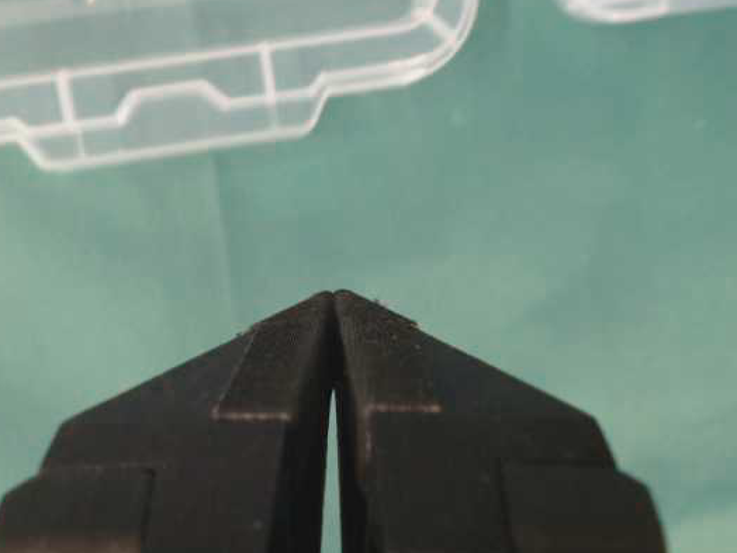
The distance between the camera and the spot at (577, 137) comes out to 32 cm.
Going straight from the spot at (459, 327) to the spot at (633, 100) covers 10 cm.
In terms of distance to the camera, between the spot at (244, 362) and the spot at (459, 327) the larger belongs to the spot at (459, 327).
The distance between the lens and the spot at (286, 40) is 29 cm.
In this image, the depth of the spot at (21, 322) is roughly 30 cm.
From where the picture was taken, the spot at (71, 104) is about 28 cm away.
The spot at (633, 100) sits 32 cm from the camera.
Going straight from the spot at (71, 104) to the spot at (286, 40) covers 7 cm.
